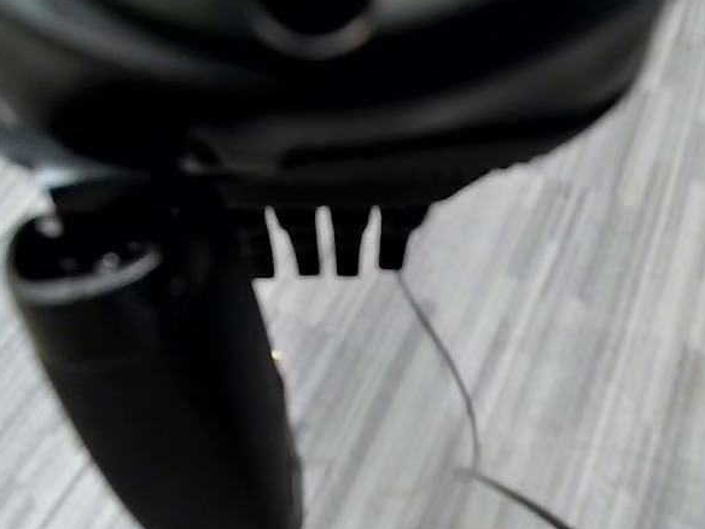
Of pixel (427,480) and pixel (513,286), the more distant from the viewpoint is pixel (513,286).
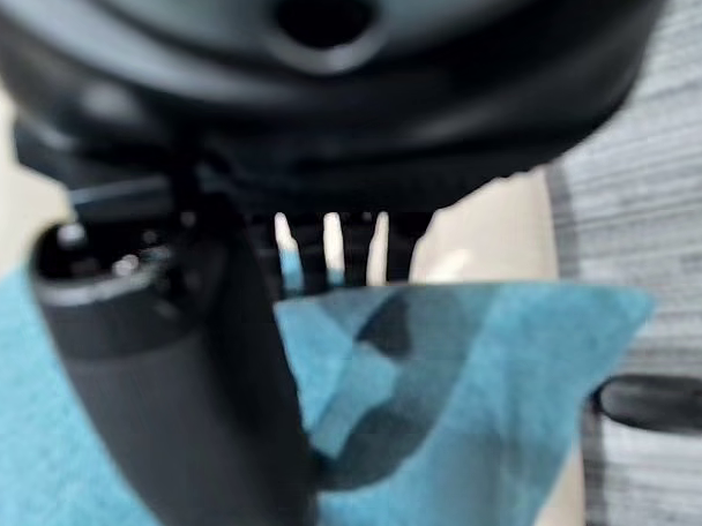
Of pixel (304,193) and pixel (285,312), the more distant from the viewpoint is pixel (285,312).
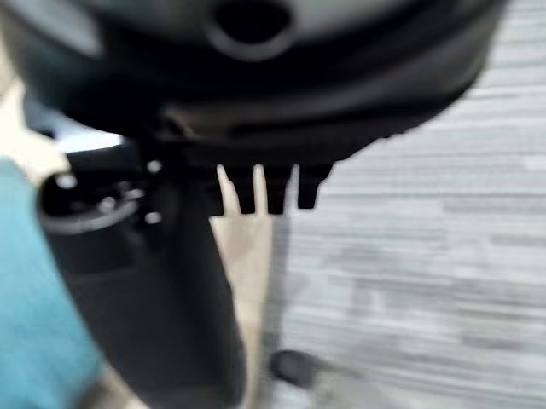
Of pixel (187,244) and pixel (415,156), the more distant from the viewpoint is pixel (415,156).
